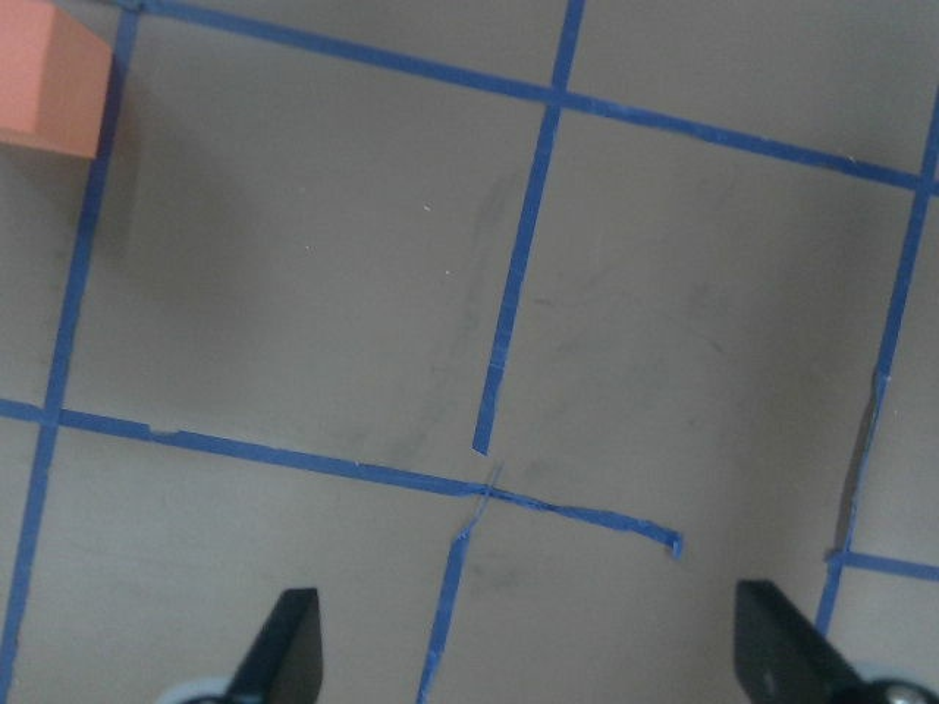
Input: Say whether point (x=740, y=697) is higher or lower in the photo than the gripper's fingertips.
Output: Lower
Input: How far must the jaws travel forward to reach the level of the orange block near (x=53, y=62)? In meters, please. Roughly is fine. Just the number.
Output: 0.19
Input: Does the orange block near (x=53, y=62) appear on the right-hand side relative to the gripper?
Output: Nope
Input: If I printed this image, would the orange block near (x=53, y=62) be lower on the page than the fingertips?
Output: Nope
